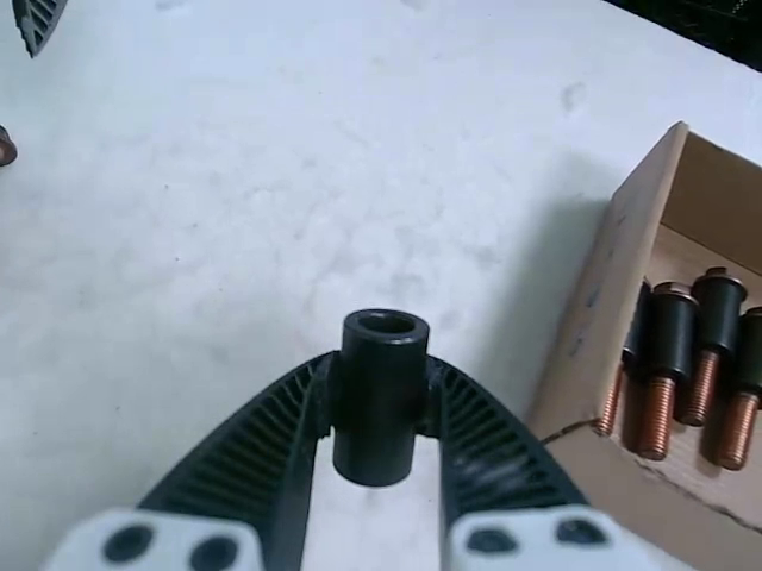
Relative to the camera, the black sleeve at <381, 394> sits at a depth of 12.0 cm.
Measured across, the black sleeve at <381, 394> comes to 2.0 cm.
